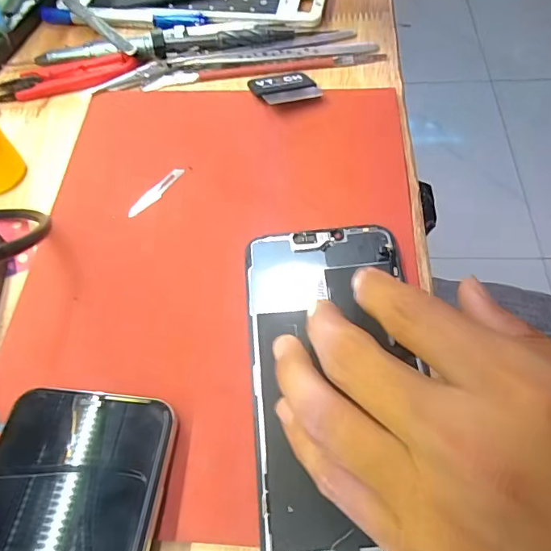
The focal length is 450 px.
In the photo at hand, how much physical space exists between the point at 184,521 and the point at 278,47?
0.280 meters

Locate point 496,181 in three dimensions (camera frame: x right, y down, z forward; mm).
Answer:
(554, -237, 1139)

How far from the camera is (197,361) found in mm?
202

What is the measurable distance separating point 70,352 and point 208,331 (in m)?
0.063

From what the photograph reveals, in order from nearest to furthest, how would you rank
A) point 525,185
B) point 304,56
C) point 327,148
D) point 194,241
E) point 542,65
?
point 194,241, point 327,148, point 304,56, point 525,185, point 542,65

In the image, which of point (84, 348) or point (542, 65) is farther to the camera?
point (542, 65)

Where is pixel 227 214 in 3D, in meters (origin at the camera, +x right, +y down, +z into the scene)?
(-0.025, -0.032, 0.239)

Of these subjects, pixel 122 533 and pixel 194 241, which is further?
pixel 194 241

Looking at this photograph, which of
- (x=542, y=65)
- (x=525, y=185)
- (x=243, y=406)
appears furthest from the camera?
(x=542, y=65)

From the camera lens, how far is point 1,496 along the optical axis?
165 mm

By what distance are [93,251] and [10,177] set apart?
0.079 meters

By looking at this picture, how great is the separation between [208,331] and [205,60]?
0.190 meters

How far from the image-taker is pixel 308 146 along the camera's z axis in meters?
0.259

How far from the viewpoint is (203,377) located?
0.651ft

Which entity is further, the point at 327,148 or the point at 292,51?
the point at 292,51

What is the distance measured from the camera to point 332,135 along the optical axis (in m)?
0.265

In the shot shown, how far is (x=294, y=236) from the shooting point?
0.229 meters

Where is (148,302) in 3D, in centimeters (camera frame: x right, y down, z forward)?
(-6.1, 1.3, 21.8)

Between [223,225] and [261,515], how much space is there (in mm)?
135

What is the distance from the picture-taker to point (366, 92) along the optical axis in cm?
28.0

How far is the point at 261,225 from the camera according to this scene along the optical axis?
0.232 metres

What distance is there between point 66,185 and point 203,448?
16.7 centimetres

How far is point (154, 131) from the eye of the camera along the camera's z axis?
272 mm
